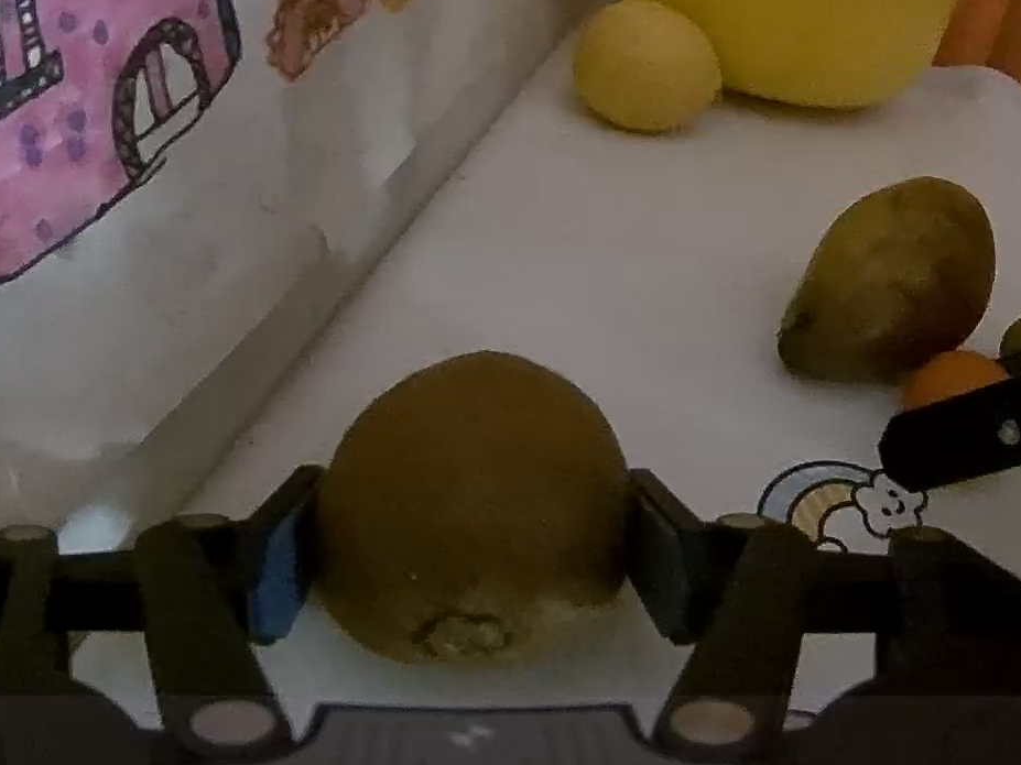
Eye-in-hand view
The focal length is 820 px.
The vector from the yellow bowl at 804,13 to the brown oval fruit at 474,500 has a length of 29.0 centimeters.
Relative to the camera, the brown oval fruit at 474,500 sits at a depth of 11.9 centimeters.
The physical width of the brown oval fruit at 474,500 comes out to 5.0 centimeters.
